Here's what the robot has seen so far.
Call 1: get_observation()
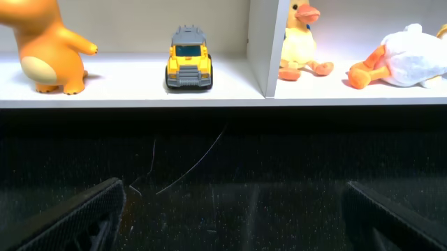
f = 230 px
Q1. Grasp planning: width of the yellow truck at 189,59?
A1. 5.2 centimetres

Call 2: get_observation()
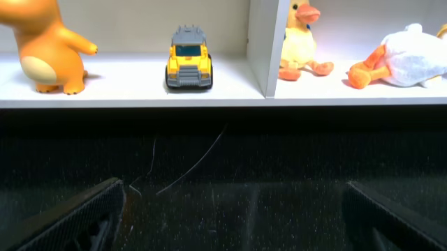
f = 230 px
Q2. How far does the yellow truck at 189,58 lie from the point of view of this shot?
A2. 28.0 centimetres

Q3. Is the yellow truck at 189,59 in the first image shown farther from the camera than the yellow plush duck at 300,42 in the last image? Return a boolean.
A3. False

